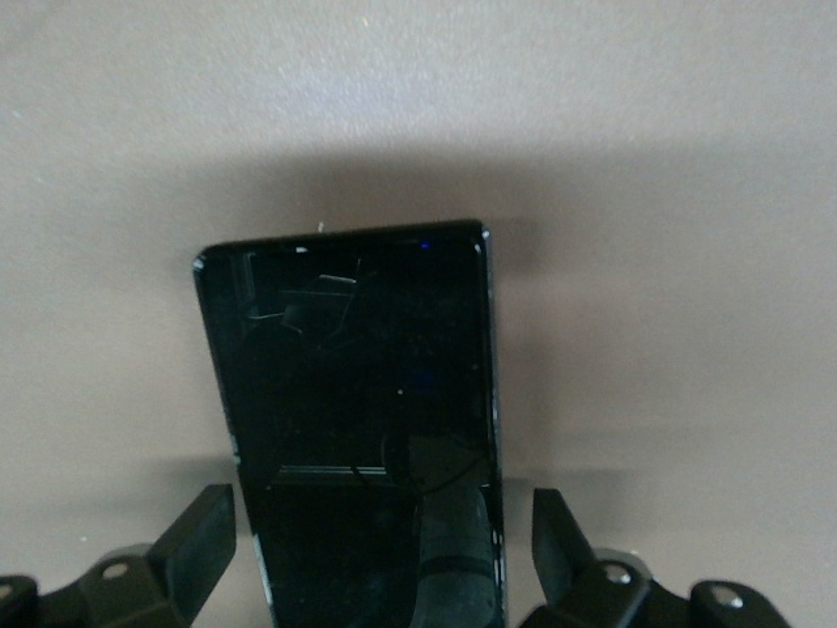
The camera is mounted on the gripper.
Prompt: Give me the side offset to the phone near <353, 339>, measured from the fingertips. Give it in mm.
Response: 6 mm to the left

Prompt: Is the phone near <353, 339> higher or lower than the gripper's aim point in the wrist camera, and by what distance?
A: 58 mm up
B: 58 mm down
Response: A

